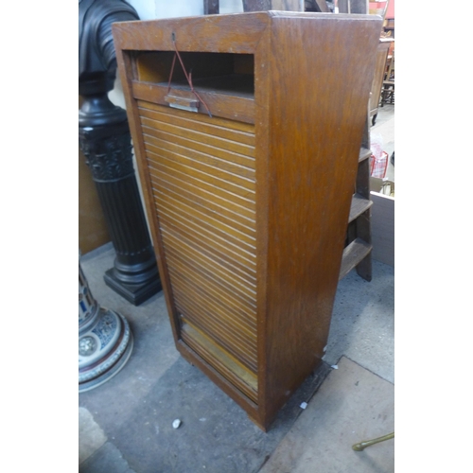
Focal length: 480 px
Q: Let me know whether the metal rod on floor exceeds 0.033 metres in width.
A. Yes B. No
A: B.
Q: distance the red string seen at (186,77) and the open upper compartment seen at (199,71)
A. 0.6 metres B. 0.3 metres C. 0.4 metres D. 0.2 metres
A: B.
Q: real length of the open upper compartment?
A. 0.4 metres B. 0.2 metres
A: A.
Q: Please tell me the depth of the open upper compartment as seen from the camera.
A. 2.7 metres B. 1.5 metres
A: B.
